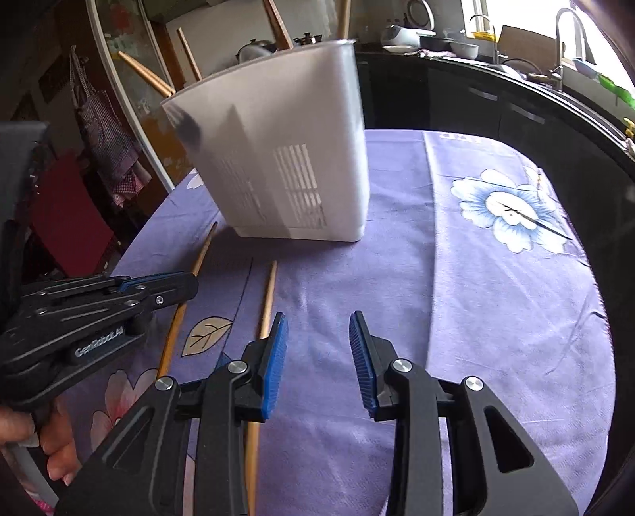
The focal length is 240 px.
how far is pixel (271,380) from pixel (378,85) in real life
(A) 159.4 centimetres (B) 582.4 centimetres (C) 304.7 centimetres (D) 83.4 centimetres
(A)
I want to know how far pixel (451,109) is from the camera.
(A) 50.4 centimetres (B) 71.0 centimetres
(B)
Does pixel (383,84) lie farther from the camera than pixel (271,380)?
(A) No (B) Yes
(B)
